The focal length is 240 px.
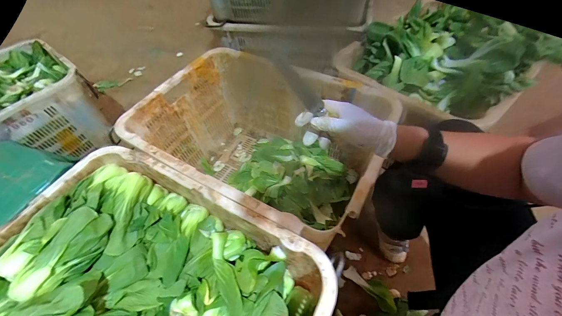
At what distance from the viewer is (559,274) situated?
0.207 metres

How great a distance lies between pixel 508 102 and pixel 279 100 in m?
0.649

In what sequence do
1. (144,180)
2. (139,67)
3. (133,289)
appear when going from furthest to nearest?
(139,67) → (144,180) → (133,289)

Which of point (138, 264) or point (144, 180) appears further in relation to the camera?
point (144, 180)

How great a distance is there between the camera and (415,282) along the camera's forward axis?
70.1cm

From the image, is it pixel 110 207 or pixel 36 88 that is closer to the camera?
pixel 110 207

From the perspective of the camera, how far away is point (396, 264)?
2.370ft

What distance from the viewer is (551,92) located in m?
0.911

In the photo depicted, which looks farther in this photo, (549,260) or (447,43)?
(447,43)

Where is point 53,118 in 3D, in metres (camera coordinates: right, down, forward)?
(-0.788, -0.136, 0.846)

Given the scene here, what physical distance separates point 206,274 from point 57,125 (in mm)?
808

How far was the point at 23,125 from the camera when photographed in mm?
796

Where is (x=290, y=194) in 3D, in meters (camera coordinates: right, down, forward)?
(0.029, 0.114, 0.766)

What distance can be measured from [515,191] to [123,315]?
2.273 feet

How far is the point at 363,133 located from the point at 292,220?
0.703ft

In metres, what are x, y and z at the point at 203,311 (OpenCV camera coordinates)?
(-0.162, 0.321, 0.510)

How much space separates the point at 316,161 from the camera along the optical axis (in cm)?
87.0

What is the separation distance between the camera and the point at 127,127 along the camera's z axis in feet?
2.229

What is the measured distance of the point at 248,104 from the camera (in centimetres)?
100.3

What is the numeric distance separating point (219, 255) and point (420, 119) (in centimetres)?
60.1

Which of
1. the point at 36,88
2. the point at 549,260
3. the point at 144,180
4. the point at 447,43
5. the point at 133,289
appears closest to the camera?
the point at 549,260

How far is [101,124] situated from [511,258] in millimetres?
1250

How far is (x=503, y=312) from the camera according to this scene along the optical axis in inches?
8.99
